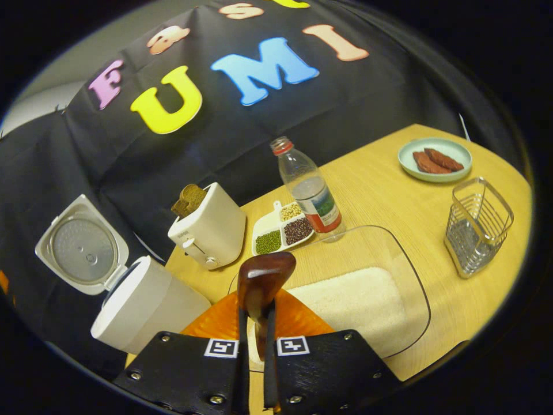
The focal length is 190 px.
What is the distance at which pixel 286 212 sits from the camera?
1.678 ft

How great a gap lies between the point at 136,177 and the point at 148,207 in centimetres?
20.3

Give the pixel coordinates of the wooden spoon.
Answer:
(262, 275)

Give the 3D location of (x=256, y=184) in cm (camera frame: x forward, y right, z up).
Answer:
(79.2, -8.4, 11.3)

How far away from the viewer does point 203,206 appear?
415 millimetres

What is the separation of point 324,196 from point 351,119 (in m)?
0.51

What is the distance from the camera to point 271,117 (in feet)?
2.08

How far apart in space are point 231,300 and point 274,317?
0.04m

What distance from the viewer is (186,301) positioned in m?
0.26

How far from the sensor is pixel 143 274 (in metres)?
0.21

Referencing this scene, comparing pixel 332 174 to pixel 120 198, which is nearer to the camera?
pixel 332 174

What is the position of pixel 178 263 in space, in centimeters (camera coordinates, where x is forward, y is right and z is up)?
(62.5, -37.8, -25.1)

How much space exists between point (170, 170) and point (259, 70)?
634 mm

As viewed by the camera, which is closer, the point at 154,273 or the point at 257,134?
the point at 154,273

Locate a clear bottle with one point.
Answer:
(310,193)

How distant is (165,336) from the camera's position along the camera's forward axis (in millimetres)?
55

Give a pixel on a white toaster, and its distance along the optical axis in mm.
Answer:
(211, 230), 408 mm

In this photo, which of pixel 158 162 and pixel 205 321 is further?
pixel 158 162

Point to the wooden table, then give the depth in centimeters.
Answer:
(386,196), 37.9 centimeters

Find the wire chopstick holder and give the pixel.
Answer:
(479, 227)

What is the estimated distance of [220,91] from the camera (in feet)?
1.88

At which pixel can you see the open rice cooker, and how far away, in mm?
(147, 305), 192 mm

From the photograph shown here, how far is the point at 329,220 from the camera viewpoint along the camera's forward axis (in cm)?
33.3
